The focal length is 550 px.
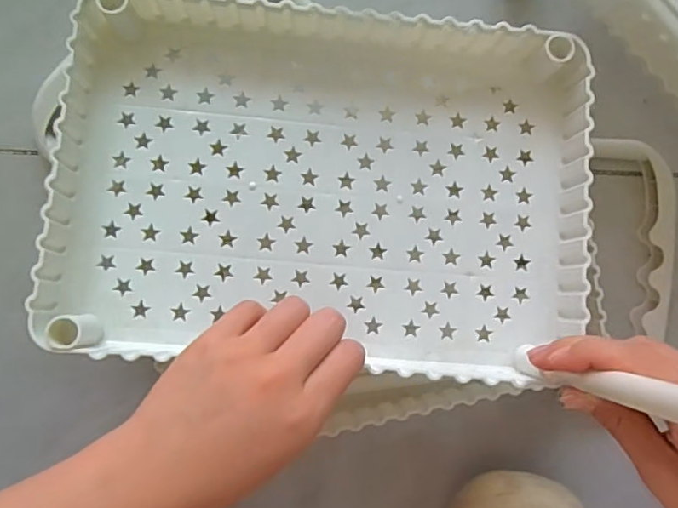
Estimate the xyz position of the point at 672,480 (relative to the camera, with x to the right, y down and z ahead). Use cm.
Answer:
(14.2, 9.6, 23.8)

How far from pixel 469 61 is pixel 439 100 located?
0.031m

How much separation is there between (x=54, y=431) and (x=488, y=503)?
285 mm

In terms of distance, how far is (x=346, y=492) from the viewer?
0.402 metres

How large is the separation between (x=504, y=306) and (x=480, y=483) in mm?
137

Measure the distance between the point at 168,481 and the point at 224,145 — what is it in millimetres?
180

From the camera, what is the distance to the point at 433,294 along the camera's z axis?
0.322 metres

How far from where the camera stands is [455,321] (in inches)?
12.64

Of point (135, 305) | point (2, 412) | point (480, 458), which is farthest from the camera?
point (480, 458)

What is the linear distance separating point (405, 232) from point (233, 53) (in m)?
0.149

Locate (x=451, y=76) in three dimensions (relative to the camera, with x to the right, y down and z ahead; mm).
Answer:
(69, -109, 332)

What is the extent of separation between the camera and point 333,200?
0.323 m

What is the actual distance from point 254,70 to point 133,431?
20.8 centimetres

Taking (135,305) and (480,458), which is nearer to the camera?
(135,305)

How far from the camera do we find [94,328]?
0.302 metres

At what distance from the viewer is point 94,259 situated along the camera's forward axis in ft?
1.008

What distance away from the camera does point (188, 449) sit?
237 millimetres

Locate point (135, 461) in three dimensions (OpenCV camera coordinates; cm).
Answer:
(-8.4, 8.6, 23.4)

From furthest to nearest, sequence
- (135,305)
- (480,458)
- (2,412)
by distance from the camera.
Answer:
(480,458)
(2,412)
(135,305)

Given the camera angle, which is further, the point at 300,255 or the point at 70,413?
the point at 70,413

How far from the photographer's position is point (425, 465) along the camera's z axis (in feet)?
1.340

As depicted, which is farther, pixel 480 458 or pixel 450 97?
pixel 480 458

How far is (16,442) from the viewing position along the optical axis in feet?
1.171
